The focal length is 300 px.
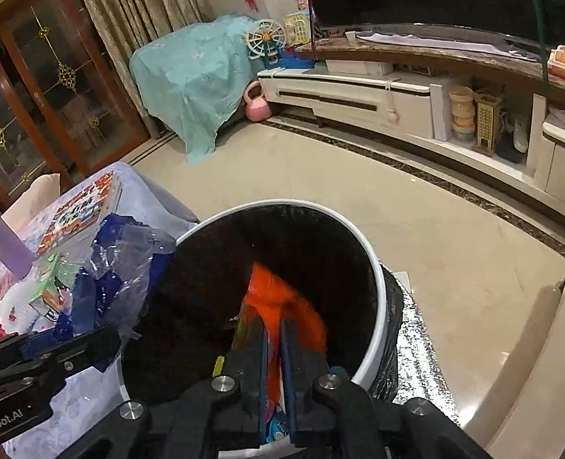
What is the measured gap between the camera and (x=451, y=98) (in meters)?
0.816

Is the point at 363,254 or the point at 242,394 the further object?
the point at 363,254

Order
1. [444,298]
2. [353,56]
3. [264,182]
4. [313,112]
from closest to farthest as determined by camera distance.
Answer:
1. [444,298]
2. [353,56]
3. [264,182]
4. [313,112]

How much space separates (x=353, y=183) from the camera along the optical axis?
1106mm

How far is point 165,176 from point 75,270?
1.537 meters

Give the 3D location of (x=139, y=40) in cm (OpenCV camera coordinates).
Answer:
(-119.3, -166.3, 195.0)

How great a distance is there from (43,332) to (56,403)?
12.0 cm

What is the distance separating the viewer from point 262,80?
5.459 feet

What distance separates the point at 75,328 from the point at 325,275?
0.641ft

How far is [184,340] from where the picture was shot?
0.810 feet

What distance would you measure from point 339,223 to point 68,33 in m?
2.980

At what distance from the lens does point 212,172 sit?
1.545 meters

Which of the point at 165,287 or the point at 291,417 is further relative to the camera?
the point at 165,287

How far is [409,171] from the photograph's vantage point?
1.043m

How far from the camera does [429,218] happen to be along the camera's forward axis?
86.0 cm

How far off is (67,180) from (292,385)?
2943 mm

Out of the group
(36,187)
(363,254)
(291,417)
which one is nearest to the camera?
(291,417)

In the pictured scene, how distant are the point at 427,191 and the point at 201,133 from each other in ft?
4.383

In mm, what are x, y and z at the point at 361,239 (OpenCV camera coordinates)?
(51, 6, 187)

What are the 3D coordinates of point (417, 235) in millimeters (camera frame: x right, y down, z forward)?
(407, 15, 828)

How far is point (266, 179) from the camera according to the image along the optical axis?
1.329 metres

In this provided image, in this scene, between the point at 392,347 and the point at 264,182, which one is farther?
the point at 264,182

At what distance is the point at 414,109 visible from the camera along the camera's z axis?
0.939 m
